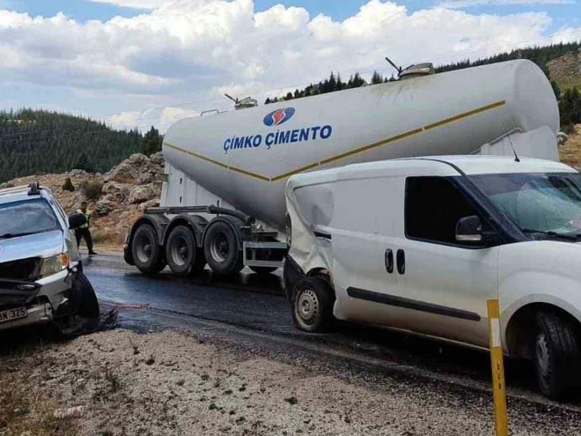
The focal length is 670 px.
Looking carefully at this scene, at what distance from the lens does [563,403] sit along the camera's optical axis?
4837 millimetres

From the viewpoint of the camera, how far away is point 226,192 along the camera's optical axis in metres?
13.0

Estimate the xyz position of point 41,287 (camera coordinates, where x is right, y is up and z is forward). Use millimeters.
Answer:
(-2757, -767, 7359)

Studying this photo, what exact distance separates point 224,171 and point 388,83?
382cm

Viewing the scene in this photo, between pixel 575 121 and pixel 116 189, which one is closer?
pixel 116 189

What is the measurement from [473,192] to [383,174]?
43.8 inches

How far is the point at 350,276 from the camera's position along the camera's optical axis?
6.81 metres

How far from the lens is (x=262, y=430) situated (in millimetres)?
4578

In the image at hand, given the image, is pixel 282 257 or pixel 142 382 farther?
pixel 282 257

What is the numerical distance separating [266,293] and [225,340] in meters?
3.69

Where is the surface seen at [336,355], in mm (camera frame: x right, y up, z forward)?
(437, -1323, 6497)

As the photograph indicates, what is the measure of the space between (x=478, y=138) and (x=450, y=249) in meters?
3.66

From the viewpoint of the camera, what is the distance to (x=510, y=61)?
9.20m

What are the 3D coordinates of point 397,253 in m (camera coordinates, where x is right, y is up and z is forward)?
(0.98, -0.32, 6.20)

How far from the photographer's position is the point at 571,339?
4.78 metres

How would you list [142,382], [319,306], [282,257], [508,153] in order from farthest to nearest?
[282,257] → [508,153] → [319,306] → [142,382]

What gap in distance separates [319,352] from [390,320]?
2.55 ft

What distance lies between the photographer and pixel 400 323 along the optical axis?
6320 millimetres

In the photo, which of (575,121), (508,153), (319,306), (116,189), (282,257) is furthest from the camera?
(575,121)

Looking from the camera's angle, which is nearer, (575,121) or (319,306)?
(319,306)

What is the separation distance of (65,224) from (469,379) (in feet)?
18.8

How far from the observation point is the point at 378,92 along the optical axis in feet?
33.9

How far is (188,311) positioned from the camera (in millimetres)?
9546
